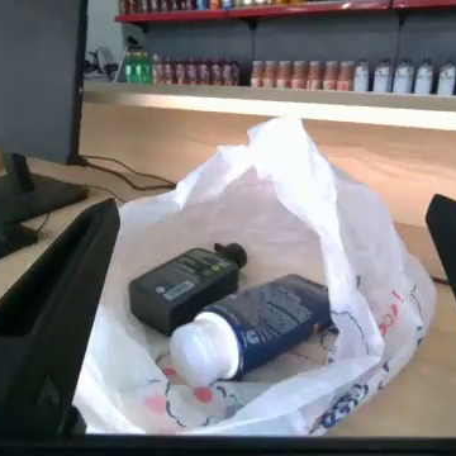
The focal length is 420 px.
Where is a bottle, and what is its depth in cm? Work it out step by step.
Pixel: (251, 327)
Edge pixels: (234, 295), (267, 361)
Size in the image = √((267 - 234)² + (361 - 295)²) = 74 px
Actual size ≈ 6.2 cm
Depth = focal length × actual size / size in the image = 420 × 6.2 / 74 = 35.2 cm
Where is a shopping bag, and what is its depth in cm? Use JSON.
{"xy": [318, 215], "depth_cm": 32.8}
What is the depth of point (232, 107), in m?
0.544
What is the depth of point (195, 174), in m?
0.444
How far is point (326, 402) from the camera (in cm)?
28.2
